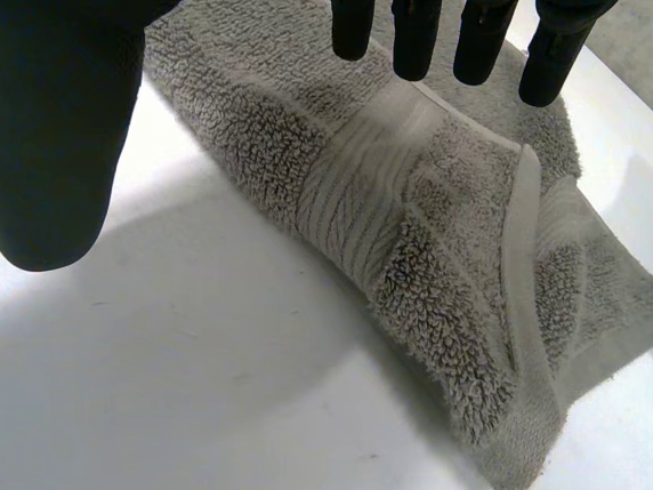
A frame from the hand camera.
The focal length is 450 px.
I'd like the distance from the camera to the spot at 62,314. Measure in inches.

5 inches

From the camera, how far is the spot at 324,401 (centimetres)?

14 centimetres

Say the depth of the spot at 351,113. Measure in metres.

0.20 metres

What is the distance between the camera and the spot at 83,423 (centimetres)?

11 centimetres

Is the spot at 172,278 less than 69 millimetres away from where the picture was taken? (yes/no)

No

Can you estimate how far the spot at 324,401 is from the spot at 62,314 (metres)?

0.08 metres

